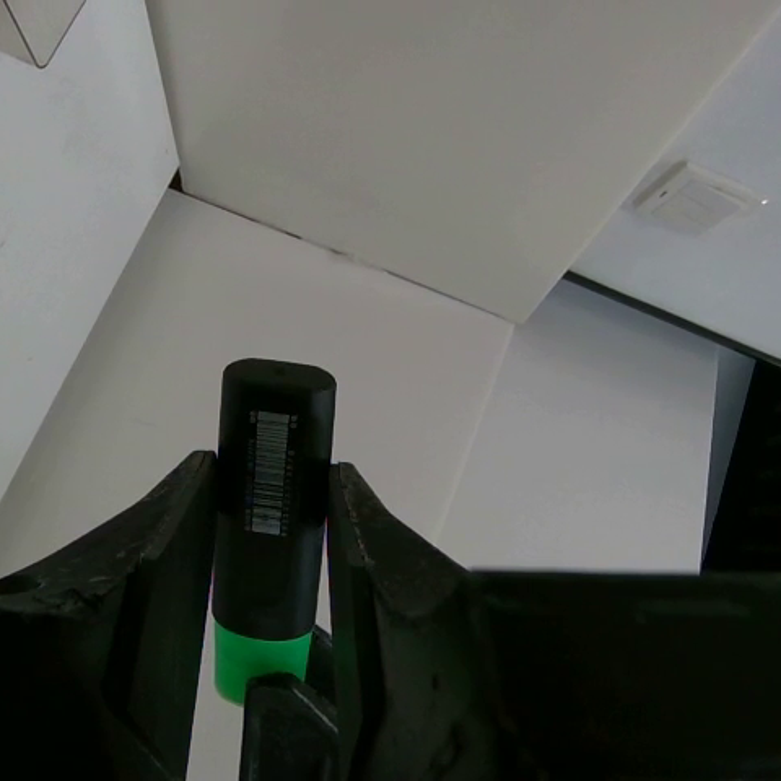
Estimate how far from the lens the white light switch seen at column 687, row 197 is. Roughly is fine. 0.64 metres.
